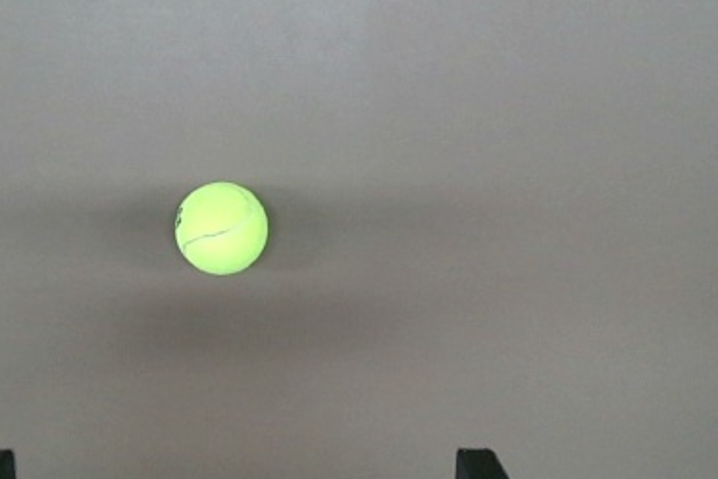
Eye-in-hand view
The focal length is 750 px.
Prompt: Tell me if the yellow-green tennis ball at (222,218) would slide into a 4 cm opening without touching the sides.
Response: no

